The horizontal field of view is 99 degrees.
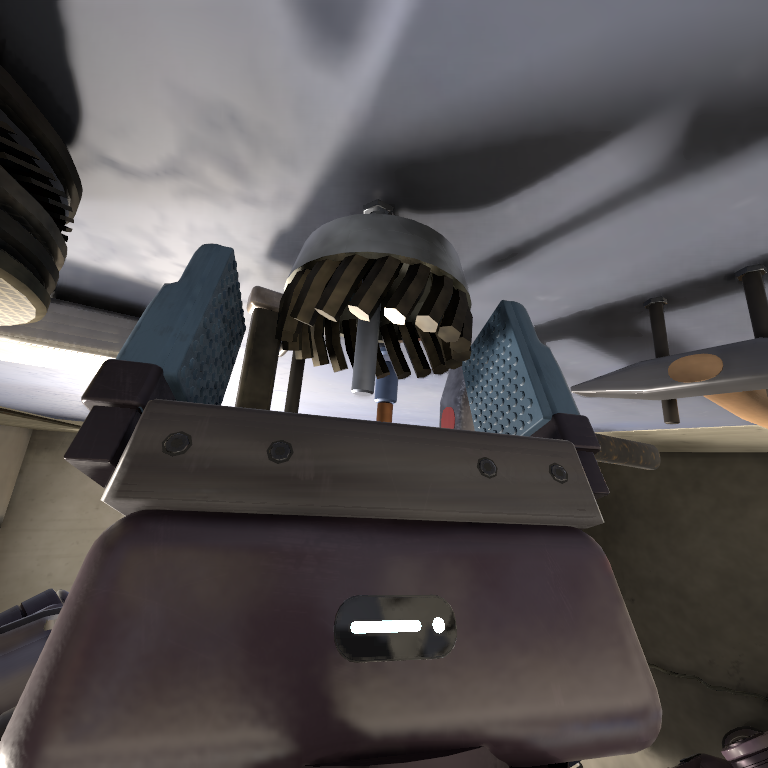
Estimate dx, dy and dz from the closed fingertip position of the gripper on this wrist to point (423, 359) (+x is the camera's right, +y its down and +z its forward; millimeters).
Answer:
(23, 17, 11)

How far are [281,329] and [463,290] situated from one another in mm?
61

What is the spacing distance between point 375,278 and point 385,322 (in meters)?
0.065

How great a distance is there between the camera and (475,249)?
148 mm

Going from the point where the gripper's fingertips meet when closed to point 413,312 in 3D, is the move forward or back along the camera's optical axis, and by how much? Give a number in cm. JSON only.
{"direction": "forward", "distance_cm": 1.9}

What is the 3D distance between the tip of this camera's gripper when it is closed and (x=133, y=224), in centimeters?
11.9

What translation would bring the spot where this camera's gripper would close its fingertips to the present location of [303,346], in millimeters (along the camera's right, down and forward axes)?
(-25, 13, -2)

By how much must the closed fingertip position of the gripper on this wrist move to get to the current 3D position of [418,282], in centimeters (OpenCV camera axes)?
(1.6, 0.0, -3.9)

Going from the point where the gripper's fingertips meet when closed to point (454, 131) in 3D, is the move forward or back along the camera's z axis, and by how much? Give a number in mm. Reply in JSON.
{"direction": "back", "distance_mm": 31}

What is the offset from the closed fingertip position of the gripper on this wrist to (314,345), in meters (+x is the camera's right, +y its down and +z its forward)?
(-0.023, 0.012, 0.006)

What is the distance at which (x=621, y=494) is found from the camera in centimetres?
128.4

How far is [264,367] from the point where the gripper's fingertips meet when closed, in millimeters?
68

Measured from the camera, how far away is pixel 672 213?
121 mm

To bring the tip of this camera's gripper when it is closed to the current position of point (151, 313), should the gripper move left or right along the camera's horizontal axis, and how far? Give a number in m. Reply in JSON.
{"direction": "left", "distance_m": 0.052}

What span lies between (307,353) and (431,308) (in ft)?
0.191

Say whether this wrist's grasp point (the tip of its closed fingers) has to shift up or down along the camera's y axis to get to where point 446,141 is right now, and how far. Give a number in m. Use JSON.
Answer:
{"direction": "up", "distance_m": 0.048}

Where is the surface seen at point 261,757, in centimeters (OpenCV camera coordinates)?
(-1.5, 4.5, 3.9)

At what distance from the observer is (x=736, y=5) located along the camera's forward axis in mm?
68

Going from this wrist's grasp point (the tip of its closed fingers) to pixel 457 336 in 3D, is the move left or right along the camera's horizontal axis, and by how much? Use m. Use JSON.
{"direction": "right", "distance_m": 0.028}

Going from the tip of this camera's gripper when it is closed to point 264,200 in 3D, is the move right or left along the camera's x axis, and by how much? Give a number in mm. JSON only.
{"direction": "left", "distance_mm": 41}
